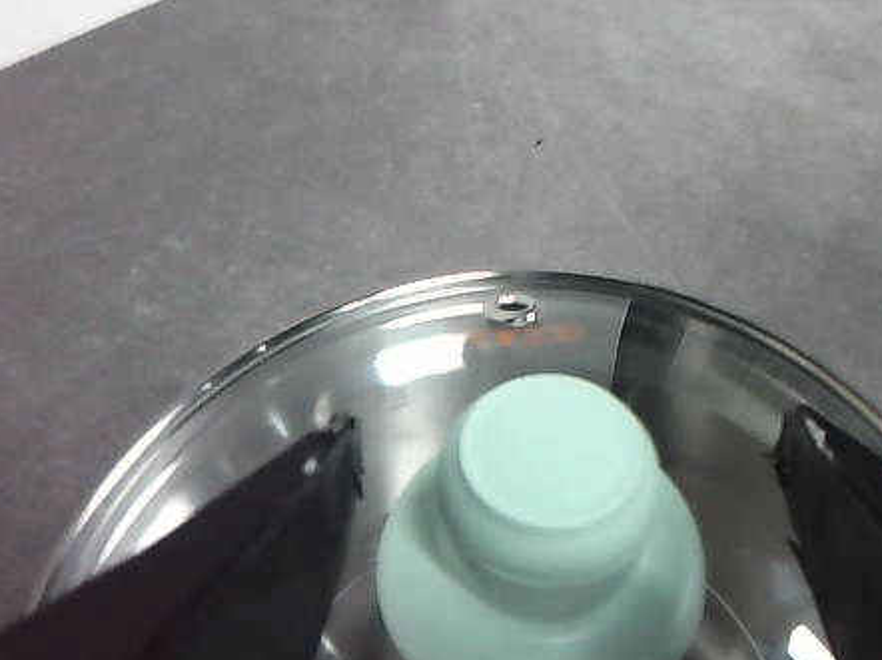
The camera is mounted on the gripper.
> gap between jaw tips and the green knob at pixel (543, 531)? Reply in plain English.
Straight-line range from the fingertips to the green knob at pixel (543, 531): 1.3 centimeters.
